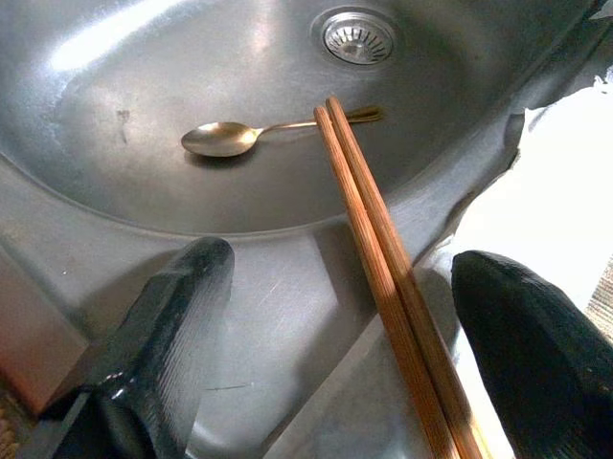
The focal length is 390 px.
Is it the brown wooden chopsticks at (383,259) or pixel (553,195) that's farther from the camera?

pixel (553,195)

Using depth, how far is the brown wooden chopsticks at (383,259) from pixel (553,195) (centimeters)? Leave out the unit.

7.1

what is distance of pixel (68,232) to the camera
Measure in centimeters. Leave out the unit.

11.5

